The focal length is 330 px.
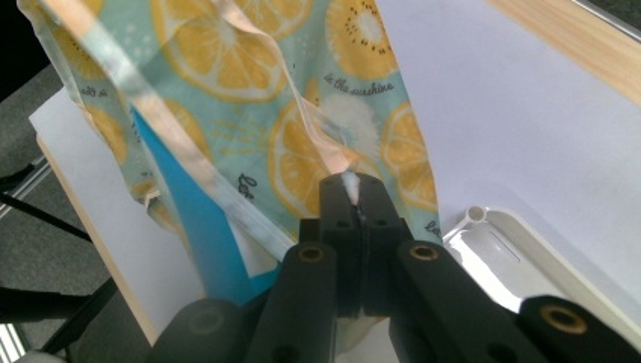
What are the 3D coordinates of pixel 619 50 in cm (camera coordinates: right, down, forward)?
(29.8, -13.0, 32.6)

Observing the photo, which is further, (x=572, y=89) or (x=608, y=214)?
(x=572, y=89)

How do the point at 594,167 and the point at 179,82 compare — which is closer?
the point at 179,82

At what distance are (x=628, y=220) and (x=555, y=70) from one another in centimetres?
15.5

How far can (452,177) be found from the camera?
323 millimetres

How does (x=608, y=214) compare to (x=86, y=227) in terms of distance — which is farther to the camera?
(x=86, y=227)

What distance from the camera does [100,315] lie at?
1.603 ft

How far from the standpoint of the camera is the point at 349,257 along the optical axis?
0.268ft

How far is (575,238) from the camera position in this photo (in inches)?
11.45

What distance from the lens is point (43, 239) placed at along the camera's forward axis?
1.185 meters

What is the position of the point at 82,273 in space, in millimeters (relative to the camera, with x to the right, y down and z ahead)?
(-823, 319, 1129)

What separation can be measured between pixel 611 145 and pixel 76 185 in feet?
1.914

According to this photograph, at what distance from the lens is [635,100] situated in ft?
1.012

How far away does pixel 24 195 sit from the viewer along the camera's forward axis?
124.9 cm

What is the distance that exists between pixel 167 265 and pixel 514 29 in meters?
0.451

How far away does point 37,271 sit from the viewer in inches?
45.63

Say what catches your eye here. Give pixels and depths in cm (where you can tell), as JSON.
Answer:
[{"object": "bag", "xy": [303, 114]}, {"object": "blue packet", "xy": [204, 227]}, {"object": "white tray", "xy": [531, 265], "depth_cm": 28.9}]

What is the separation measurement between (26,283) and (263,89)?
150.0 cm
